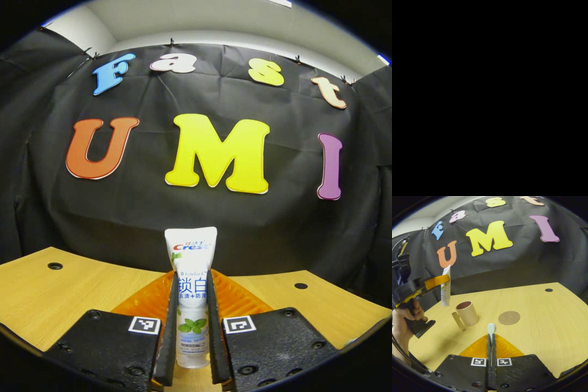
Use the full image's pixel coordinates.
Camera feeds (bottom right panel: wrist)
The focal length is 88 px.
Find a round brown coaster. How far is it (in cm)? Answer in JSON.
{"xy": [509, 317], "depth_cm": 34.1}
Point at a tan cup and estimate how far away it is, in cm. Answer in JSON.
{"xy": [467, 313], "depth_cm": 30.8}
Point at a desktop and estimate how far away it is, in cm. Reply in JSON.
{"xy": [549, 326], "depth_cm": 23.4}
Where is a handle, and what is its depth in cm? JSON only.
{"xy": [458, 320], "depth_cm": 28.4}
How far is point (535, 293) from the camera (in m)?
0.490
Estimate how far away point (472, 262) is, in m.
0.678
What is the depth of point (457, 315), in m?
0.284
